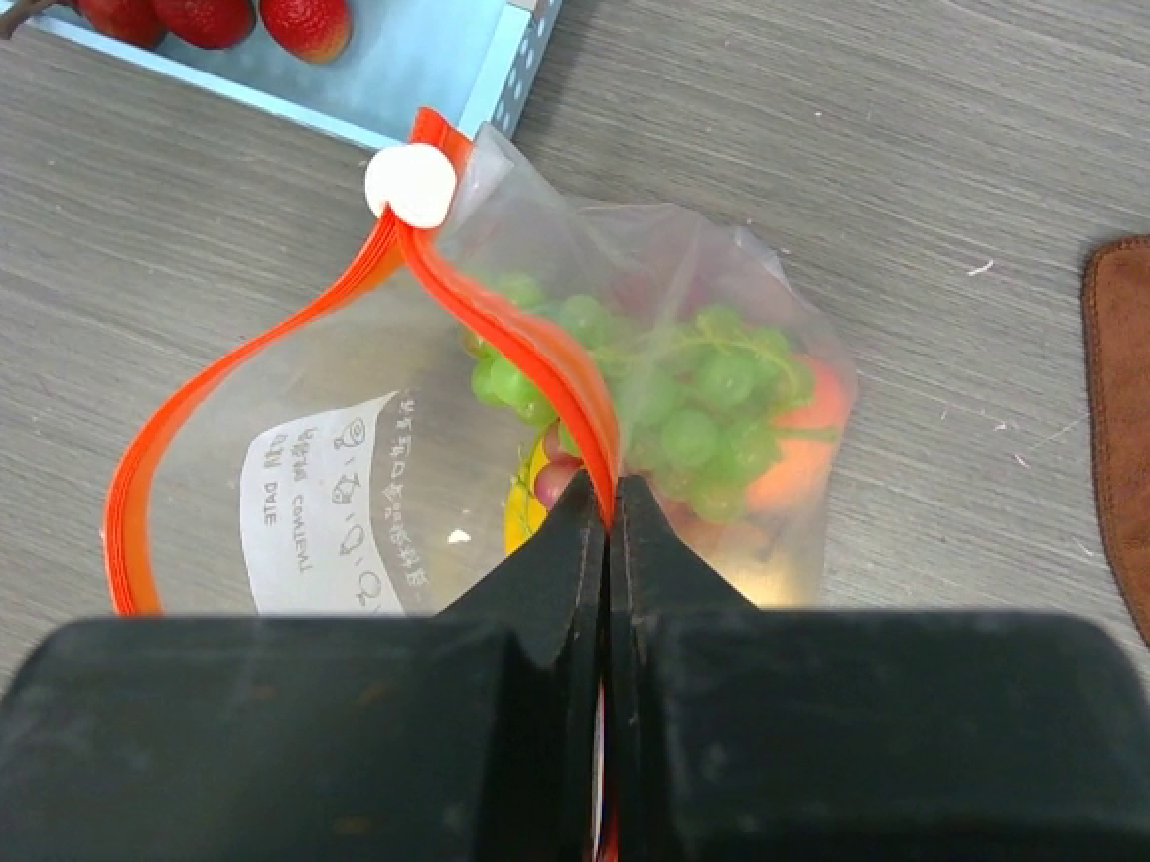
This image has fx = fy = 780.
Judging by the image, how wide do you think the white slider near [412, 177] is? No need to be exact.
16 millimeters.

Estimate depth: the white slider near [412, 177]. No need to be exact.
144 millimeters.

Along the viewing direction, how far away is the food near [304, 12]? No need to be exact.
335 millimeters.

